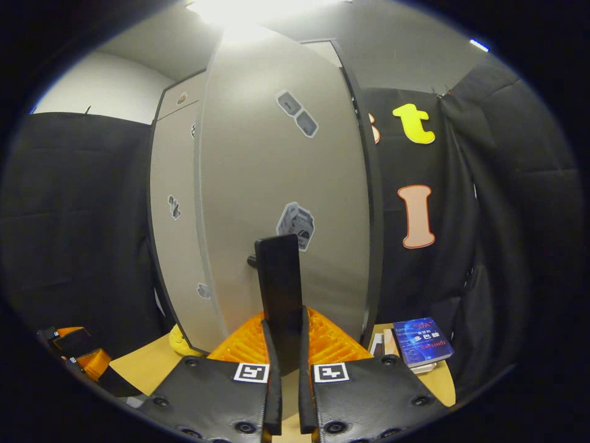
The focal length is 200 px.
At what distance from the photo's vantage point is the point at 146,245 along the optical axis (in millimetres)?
1094

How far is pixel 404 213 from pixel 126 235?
1.75 metres

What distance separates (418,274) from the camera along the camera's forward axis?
81.9 cm

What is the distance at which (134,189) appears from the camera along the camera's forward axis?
1080 millimetres

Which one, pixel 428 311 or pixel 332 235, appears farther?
pixel 428 311

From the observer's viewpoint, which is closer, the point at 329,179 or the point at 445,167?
the point at 329,179

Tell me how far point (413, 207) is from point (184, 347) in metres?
1.14

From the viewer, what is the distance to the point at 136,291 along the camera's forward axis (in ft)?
3.22

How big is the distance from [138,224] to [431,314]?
77.31 inches

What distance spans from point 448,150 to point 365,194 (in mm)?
897

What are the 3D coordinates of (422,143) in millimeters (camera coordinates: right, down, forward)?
(643, -450, 774)

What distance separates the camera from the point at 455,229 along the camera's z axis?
2.402ft

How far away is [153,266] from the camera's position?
1.10m

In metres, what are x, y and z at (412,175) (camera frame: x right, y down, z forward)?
(0.562, -0.253, 0.803)

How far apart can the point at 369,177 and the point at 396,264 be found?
2.432 ft

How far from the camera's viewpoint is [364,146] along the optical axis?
0.28 meters

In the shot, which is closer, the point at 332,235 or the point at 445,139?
the point at 332,235

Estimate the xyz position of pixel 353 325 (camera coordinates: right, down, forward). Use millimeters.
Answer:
(112, 220, 315)

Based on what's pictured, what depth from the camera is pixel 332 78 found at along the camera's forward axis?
0.28 m

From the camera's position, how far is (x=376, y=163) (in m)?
0.28

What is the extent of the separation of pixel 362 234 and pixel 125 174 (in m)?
1.63
